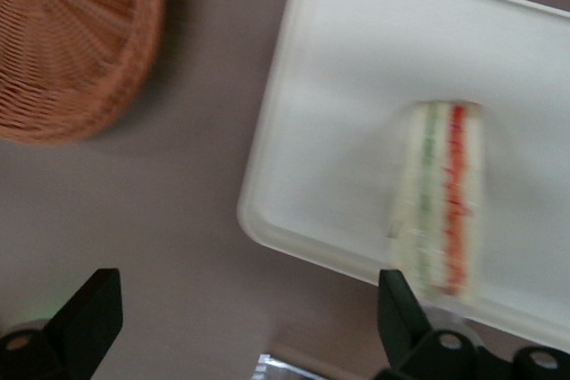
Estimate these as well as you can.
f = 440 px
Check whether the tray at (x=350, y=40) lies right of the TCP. yep
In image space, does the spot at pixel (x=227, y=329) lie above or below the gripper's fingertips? below
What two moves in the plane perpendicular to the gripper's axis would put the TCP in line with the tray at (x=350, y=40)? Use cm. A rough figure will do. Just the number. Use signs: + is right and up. 6, 9
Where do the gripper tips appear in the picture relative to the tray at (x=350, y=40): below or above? below
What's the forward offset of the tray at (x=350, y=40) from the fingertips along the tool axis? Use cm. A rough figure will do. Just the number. 19
